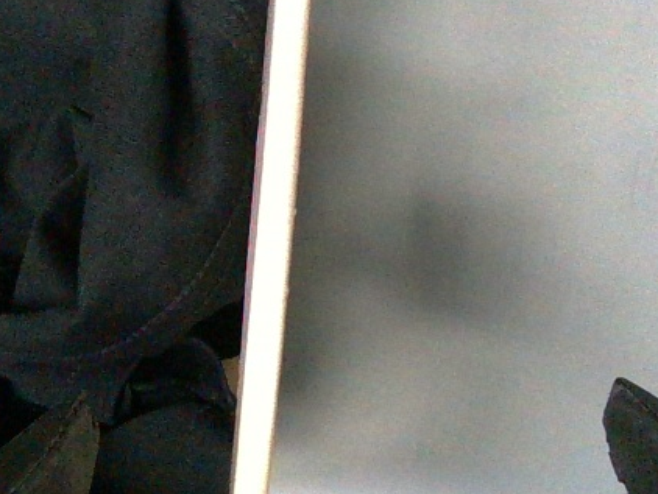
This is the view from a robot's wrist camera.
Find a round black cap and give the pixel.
I can't spot any round black cap.
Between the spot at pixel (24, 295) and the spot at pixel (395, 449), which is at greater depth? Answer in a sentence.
Between the spot at pixel (395, 449) and the spot at pixel (24, 295), the one that lies farther from the camera is the spot at pixel (395, 449).
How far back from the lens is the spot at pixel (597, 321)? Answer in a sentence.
The depth of the spot at pixel (597, 321) is 29.6 cm.
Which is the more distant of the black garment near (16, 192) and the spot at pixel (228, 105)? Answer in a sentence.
When the black garment near (16, 192) and the spot at pixel (228, 105) are compared by camera distance, the farther is the black garment near (16, 192).
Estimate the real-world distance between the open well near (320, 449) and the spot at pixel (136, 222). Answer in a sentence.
I can't see the open well here.
